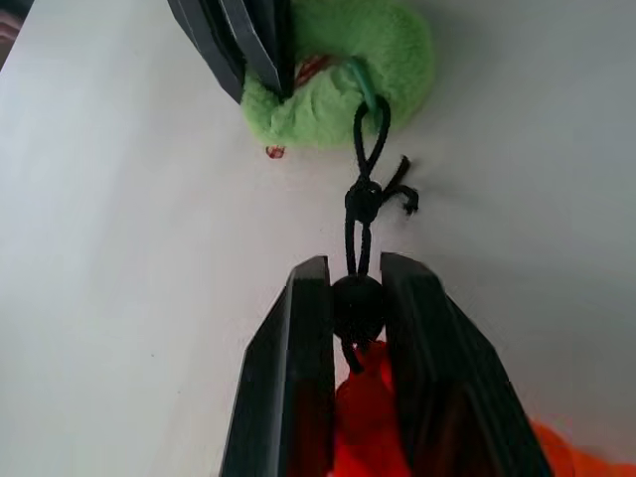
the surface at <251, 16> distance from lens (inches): 4.3
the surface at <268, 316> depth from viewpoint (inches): 3.1
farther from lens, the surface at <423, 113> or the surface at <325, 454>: surface at <423, 113>
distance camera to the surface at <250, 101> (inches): 4.8
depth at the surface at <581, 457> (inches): 2.9
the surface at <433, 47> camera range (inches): 4.3
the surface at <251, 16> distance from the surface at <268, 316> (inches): 3.4
